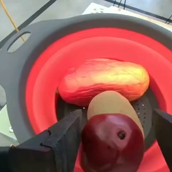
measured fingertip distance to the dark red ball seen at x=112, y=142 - 0.024 meters
